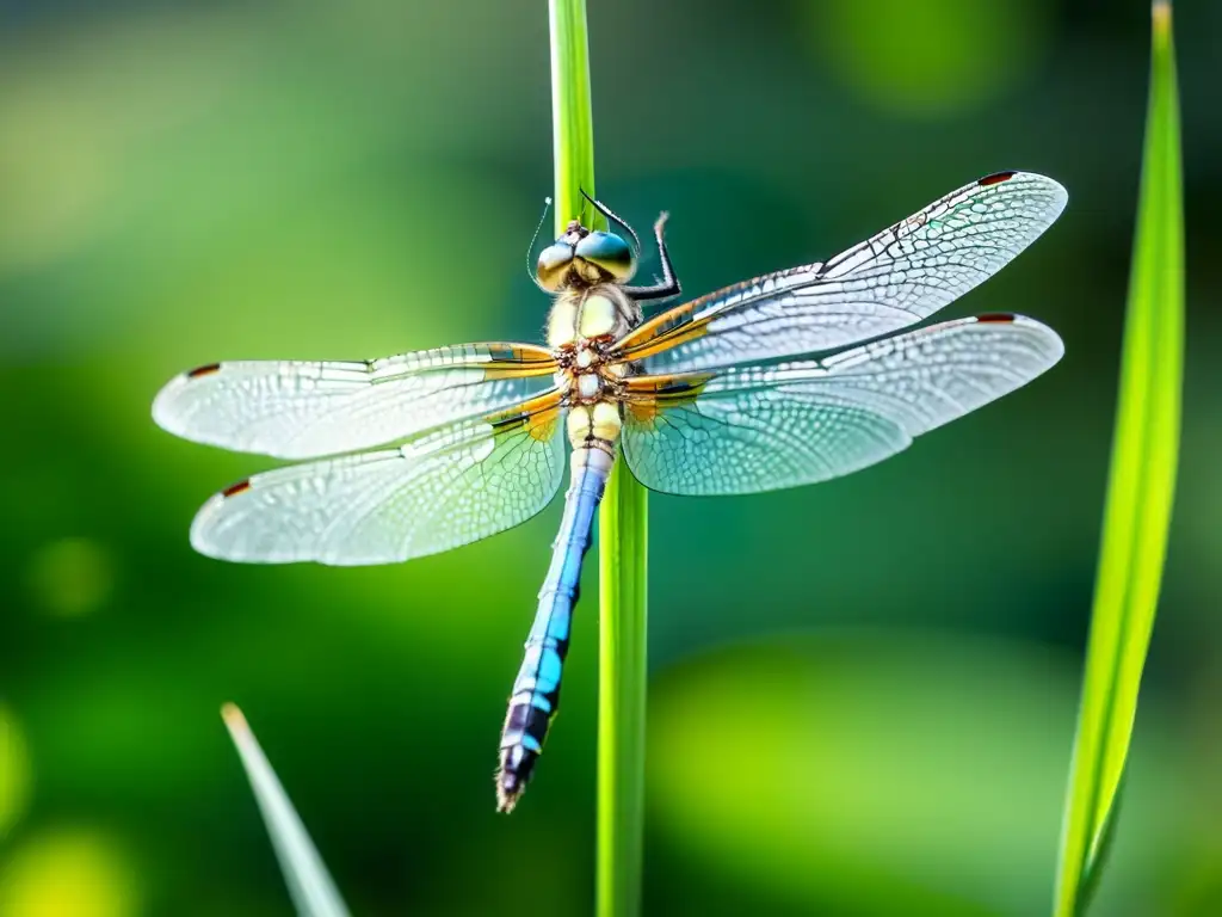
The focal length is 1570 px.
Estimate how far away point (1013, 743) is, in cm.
13.8
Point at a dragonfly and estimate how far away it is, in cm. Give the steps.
Position in the image: (617, 404)
Opposite edges: (196, 525), (1057, 214)
Size in pixels = √((1057 - 196)² + (525 - 214)²) = 915 px
Actual size ≈ 7.1 cm
Depth = focal length × actual size / size in pixels = 1570 × 7.1 / 915 = 12.2 cm
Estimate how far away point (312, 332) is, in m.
0.16
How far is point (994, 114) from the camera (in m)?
0.17
